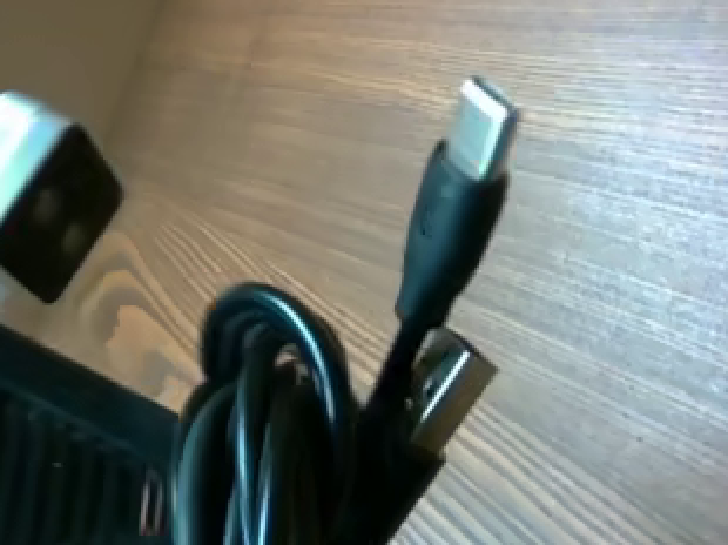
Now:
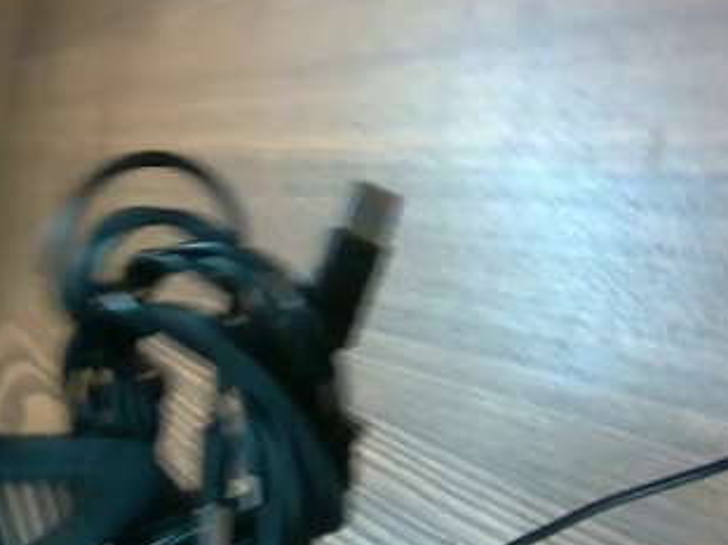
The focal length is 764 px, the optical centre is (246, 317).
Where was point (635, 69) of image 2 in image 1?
out of view
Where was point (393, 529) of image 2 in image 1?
[499, 535]
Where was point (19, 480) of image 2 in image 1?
moved
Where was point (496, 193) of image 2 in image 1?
[705, 202]
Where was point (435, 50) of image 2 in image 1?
[664, 28]
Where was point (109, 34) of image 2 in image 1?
out of view
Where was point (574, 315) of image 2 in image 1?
out of view
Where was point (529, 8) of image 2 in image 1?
out of view
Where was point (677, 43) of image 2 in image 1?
out of view
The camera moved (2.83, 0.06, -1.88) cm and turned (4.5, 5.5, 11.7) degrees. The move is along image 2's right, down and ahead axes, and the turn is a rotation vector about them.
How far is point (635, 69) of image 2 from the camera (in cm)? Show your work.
Match in image 1: out of view, so can't triangulate
Depth by eye: about 27.8 cm
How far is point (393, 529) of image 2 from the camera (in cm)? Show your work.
Match in image 1: (499, 535)
Lens distortion: small
Without the rotation = (499, 535) rotated by (-4.5, -5.5, -11.7) degrees = (469, 545)
Disparity in x = 469 - 393 = 76 px
Pixels from centre = 469 - 246 = 223 px
Depth = (focal length * move right - pixels from centre * move ahead) / disparity = (764 * 2.83 - 223 * (-1.88)) / 76 = (2162.12 - (-419.24)) / 76 = 2581.36 / 76 = 34.0 cm
